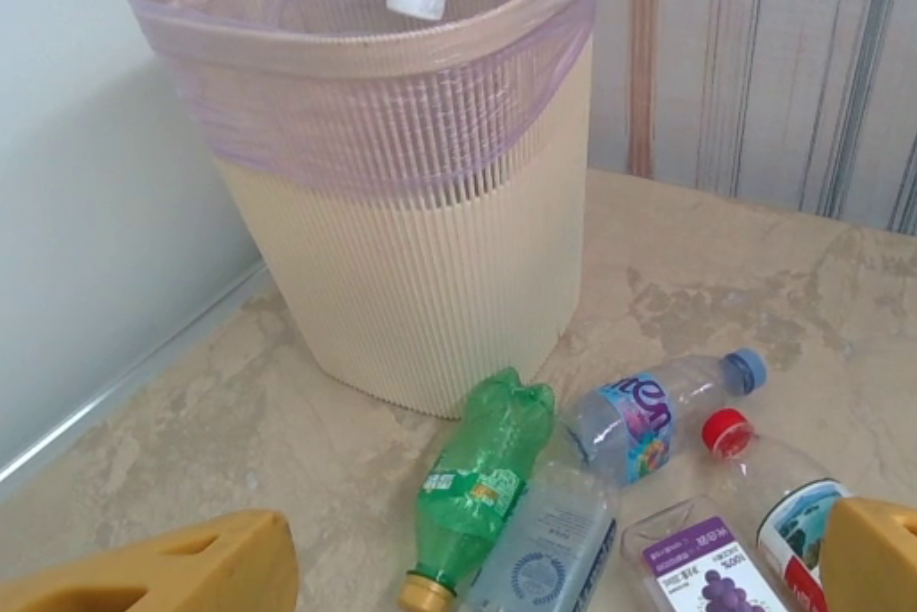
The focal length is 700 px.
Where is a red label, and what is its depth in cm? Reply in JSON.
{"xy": [800, 582], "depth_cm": 37.1}
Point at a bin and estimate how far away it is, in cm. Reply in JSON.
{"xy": [400, 157], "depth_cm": 36.4}
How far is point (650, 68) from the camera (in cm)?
77.0
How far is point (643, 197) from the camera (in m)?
0.745
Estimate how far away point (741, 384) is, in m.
0.502
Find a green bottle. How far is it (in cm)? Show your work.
Location: (471, 489)
Edge pixels: (409, 610), (525, 385)
Apparent size = sqrt((525 - 409)**2 + (610 - 385)**2) = 253 px
Physical size ~ 15.5 cm
Depth = focal length * physical size / apparent size = 700 * 15.5 / 253 = 42.9 cm
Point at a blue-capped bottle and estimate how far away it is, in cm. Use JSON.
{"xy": [630, 425], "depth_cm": 43.6}
